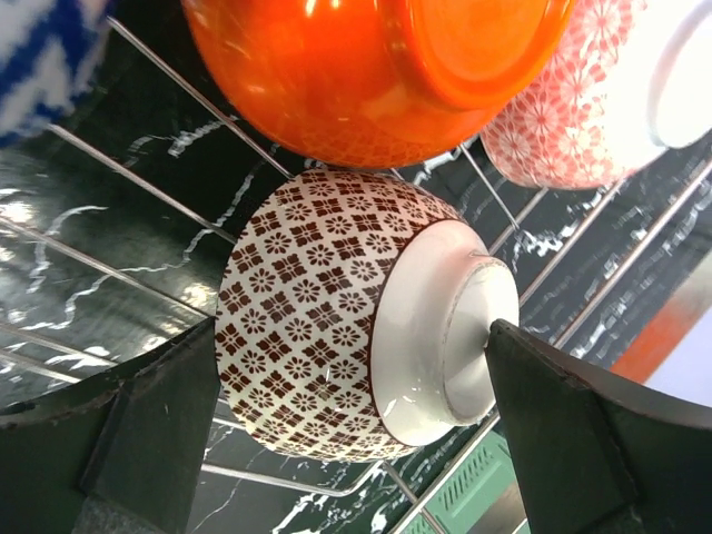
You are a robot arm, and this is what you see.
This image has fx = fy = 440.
**Question:** Taking the brown patterned bowl located at (362, 295) as the reference, is the dish rack located at (418, 512) closer or farther from the camera's point of view?
**Answer:** farther

**Question:** Based on the photo, is the brown patterned bowl located at (362, 295) narrow enough to grip with fingers that open to 60 mm?
**Answer:** no

**Question:** In this image, would the brown patterned bowl located at (362, 295) be right or left of the metal strip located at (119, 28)?
**Answer:** right

**Question:** Versus the metal strip, is the dish rack located at (418, 512) further right or further left in the image?
**Answer:** right

**Question:** If the dish rack located at (418, 512) were pushed to the metal strip, would it move closer to the viewer or farther from the viewer?
**Answer:** closer

